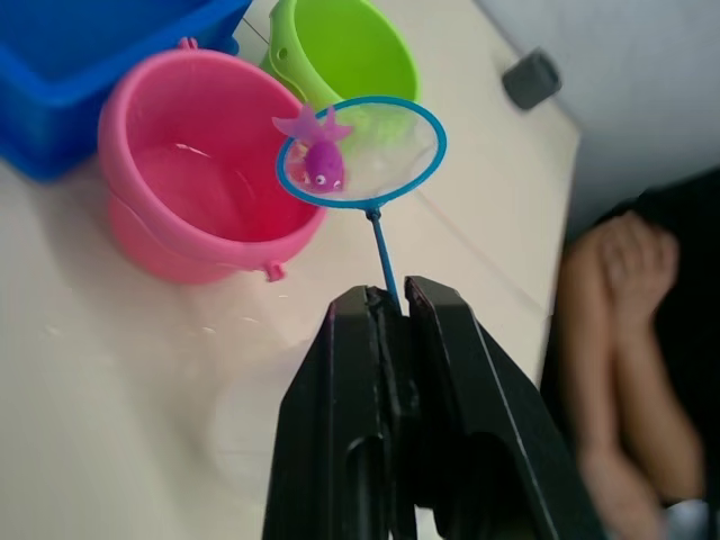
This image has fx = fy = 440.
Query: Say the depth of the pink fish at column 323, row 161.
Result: I'd estimate 0.199 m.
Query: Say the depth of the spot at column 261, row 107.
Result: I'd estimate 0.239 m.
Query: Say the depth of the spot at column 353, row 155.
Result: I'd estimate 0.196 m.
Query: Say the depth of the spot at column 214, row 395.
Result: I'd estimate 0.247 m.
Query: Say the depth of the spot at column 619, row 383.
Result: I'd estimate 0.658 m.
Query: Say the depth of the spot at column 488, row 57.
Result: I'd estimate 0.592 m.
